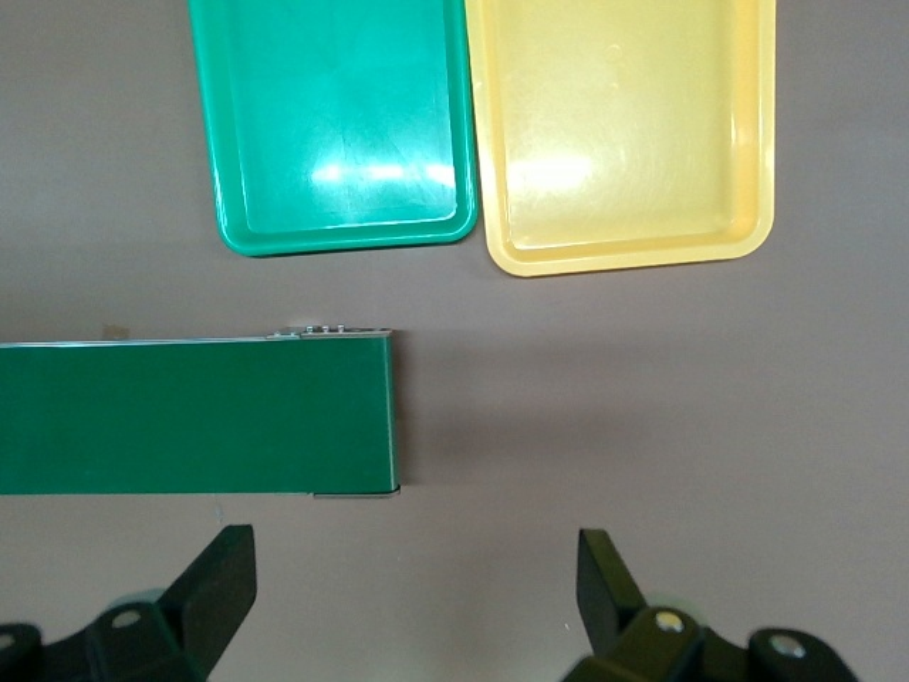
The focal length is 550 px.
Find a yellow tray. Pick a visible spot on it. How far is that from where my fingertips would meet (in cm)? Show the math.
Where the fingertips would meet: pixel (421, 543), depth ≈ 16.4 cm
Yellow tray: pixel (627, 110), depth ≈ 51.4 cm
Forward = object depth - fingertip depth = 51.4 - 16.4 = 35.0 cm
Right of the fingertips ≈ 17.0 cm
Down from the fingertips ≈ -27.9 cm
Distance = √(forward² + right² + down²) = √(35.0² + 17.0² + (-27.9)²) = 47.9 cm
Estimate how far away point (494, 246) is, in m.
0.53
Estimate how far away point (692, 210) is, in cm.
52.8
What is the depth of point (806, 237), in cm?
52.5
